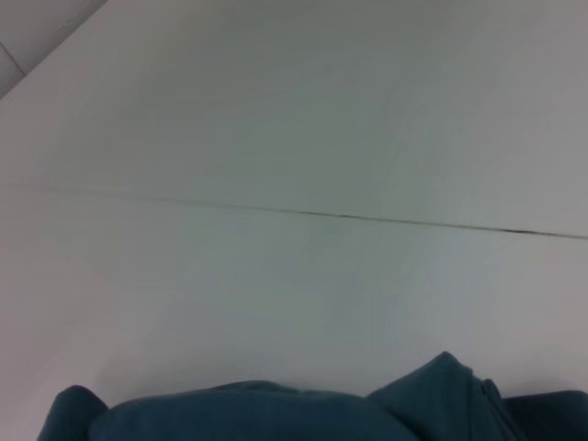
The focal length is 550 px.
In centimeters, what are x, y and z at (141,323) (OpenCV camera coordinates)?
(-10.7, 6.9, 38.0)

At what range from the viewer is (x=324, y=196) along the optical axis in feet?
1.342

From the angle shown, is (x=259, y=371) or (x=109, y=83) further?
(x=109, y=83)

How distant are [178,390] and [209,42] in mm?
466

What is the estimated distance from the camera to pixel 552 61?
1.405 feet

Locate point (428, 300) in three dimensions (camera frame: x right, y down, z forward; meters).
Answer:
(0.073, 0.044, 0.316)

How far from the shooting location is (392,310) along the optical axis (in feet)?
1.049

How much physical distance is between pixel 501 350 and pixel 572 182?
4.91 inches

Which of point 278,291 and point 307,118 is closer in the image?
point 278,291

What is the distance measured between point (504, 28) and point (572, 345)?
0.310m

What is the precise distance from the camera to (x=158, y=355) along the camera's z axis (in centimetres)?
35.4

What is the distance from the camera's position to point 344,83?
1.664ft

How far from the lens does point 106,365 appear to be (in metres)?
0.364

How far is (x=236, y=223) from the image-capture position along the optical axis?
421mm

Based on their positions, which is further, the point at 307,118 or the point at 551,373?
the point at 307,118

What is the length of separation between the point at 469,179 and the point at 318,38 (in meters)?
0.286

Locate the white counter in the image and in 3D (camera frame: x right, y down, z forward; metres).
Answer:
(294, 138), at (-0.004, -0.072, 0.474)

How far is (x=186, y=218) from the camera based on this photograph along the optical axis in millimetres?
447
